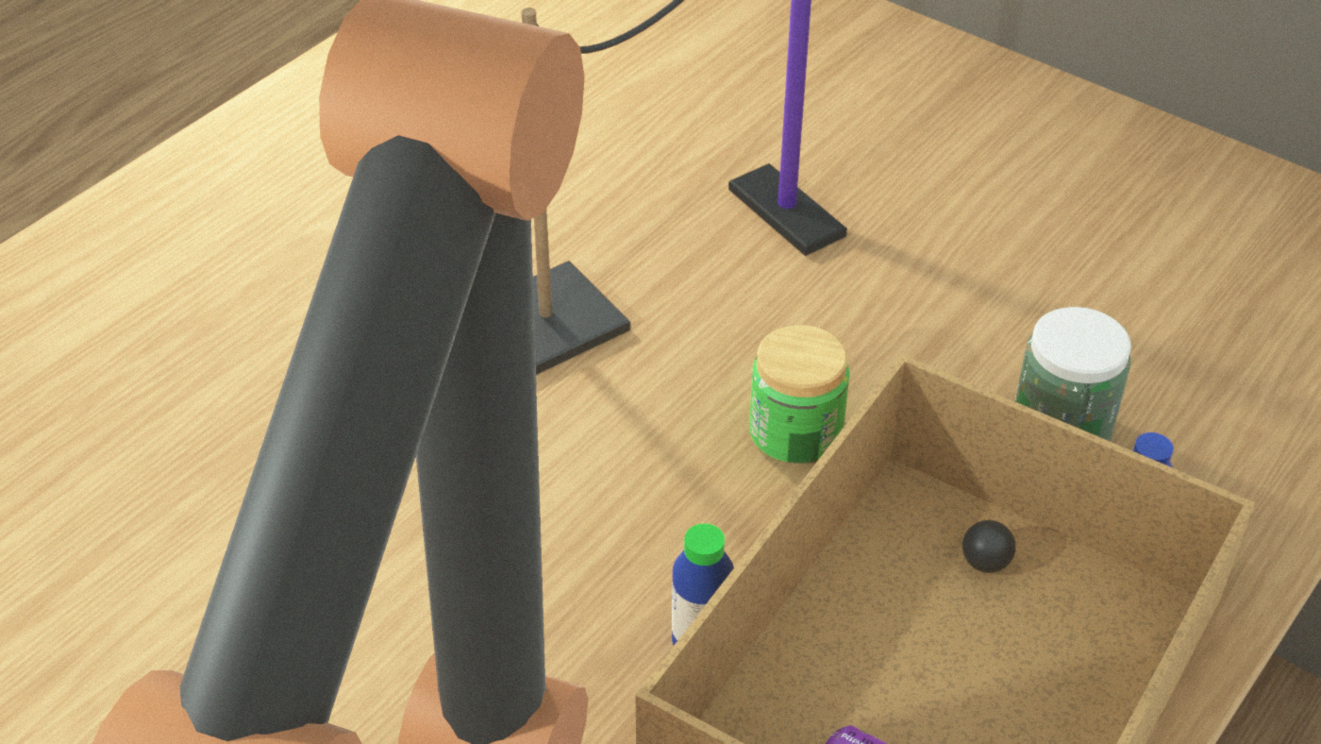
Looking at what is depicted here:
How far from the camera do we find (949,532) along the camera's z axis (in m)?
1.468

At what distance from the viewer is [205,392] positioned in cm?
158.6

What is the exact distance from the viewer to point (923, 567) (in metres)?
1.442

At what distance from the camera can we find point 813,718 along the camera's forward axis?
4.389 feet

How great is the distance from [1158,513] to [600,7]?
951 mm

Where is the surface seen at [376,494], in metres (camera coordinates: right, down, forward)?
(-0.126, 0.054, 0.783)

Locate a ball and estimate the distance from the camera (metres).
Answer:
[989, 546], 1.410 metres

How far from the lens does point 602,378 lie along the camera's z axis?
160.1 cm

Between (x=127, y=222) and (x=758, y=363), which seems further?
(x=127, y=222)

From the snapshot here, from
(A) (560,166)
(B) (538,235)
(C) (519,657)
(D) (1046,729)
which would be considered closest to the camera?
(A) (560,166)

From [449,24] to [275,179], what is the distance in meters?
1.050

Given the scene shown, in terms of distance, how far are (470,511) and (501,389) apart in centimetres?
8.7

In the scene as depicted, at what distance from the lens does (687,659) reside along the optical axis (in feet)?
4.126

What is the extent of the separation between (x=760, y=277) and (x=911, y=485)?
29.5 centimetres

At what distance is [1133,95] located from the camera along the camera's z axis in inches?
75.01

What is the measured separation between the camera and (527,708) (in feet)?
3.573

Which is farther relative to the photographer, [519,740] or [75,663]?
[75,663]

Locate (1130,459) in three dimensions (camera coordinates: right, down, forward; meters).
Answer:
(0.366, 0.068, 1.372)
